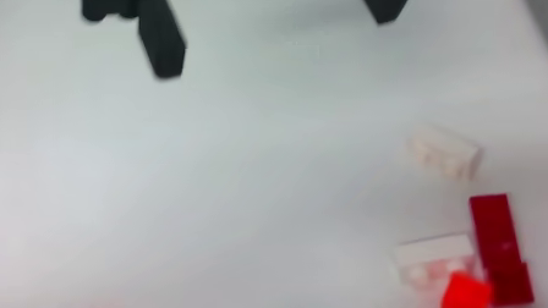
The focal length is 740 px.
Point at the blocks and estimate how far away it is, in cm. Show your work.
Position in the image: (492, 238)
Opposite edges: (485, 195), (515, 305)
Apparent span = √((515 - 485)² + (305 - 195)²) = 114 px
True span ≈ 4.7 cm
Distance = focal length · true span / apparent span = 740 · 4.7 / 114 = 30.5 cm
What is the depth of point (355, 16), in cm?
43.0
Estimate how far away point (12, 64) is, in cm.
47.0
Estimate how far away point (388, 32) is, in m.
0.415
